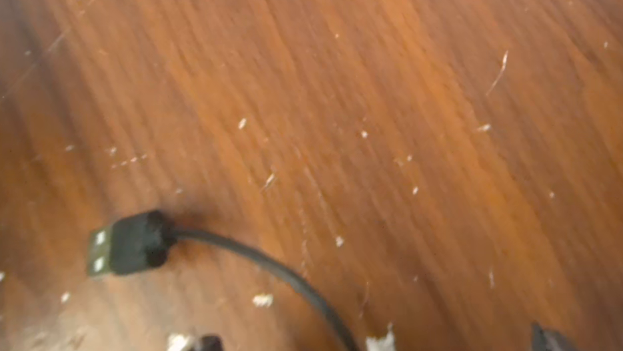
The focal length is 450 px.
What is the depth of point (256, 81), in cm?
14.3
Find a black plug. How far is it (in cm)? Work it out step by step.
Position in the image: (132, 246)
Opposite edges: (88, 256), (173, 234)
Apparent span = sqrt((173 - 88)**2 + (256 - 234)**2) = 88 px
Physical span ~ 2.4 cm
Depth = focal length * physical span / apparent span = 450 * 2.4 / 88 = 12.3 cm
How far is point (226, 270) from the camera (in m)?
0.125
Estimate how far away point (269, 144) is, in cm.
13.6
